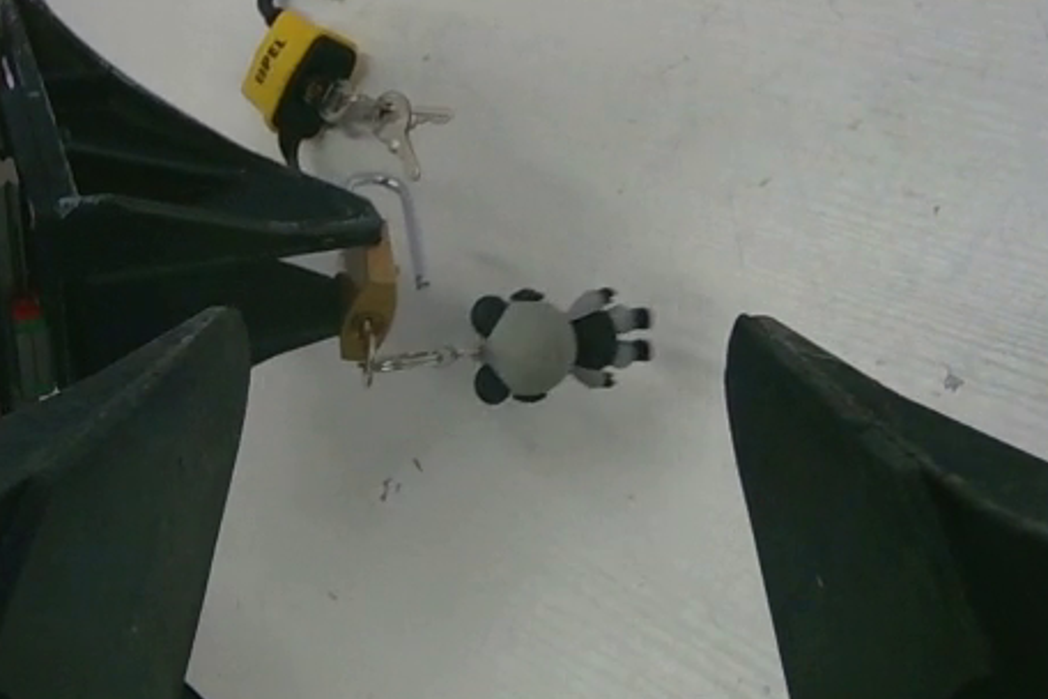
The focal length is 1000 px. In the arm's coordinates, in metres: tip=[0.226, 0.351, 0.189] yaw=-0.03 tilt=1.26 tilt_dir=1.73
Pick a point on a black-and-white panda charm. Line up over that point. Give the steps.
Black-and-white panda charm: at (543, 341)
Where the gripper would land: (804, 448)
Offset right in the image ≈ -0.053 m
Offset up in the image ≈ 0.025 m
Image right, in the arm's axes = (cos(yaw), sin(yaw)) = (cos(-0.03), sin(-0.03)) = (1.000, -0.030)
Image up, in the arm's axes = (-sin(yaw), cos(yaw)) = (0.030, 1.000)
Move = offset right × image right + offset up × image up = -0.053 × (1.000, -0.030) + 0.025 × (0.030, 1.000) = (-0.052, 0.027) m
New position = tip + move = (0.226, 0.351) + (-0.052, 0.027) = (0.174, 0.378) m
Distance to move = √((-0.052)² + 0.027²) = 0.059 m
Lined up before moving (within 0.02 m)? 0.059 ≥ 0.02, so no
